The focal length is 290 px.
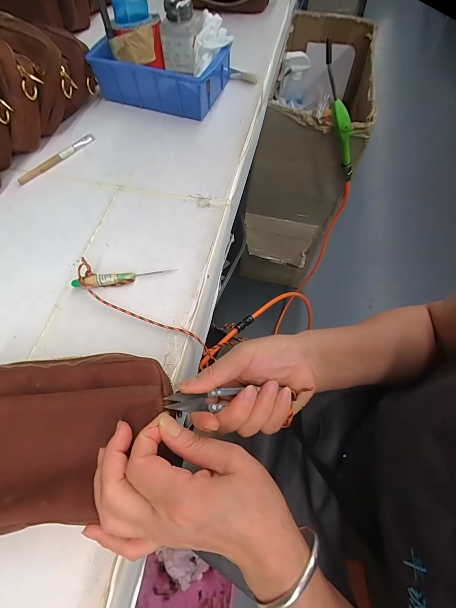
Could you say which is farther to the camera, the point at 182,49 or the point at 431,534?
the point at 182,49

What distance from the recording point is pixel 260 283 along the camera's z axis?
1.203 metres

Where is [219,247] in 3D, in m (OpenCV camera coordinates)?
(-0.011, -0.070, 0.367)

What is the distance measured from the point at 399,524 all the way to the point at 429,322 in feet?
0.681

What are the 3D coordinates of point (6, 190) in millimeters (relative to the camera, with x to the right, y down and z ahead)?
(-314, -161, 418)

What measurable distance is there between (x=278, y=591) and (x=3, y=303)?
37.4cm

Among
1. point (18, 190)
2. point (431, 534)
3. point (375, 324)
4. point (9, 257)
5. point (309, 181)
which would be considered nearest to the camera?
point (431, 534)

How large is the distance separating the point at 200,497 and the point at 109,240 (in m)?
0.310

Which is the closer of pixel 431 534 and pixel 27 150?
pixel 431 534

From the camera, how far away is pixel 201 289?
1.116 ft

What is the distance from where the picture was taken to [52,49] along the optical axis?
0.410 meters

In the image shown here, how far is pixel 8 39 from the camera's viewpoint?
1.368 feet

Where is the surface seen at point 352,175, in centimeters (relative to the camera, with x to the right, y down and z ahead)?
(28.3, -29.2, 66.7)

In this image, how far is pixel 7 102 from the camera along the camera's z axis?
39.2 cm

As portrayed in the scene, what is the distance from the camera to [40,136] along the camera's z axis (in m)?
0.447

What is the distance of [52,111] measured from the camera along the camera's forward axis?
0.438m

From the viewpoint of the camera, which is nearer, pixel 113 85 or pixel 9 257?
pixel 9 257

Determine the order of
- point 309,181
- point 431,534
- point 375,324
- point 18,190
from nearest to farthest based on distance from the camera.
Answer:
point 431,534 < point 375,324 < point 18,190 < point 309,181

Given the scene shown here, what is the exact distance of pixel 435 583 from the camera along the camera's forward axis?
18.8cm

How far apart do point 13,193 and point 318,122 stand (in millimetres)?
549

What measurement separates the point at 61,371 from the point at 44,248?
203 mm

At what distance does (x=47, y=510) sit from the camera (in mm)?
201

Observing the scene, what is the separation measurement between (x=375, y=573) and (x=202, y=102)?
0.607 m
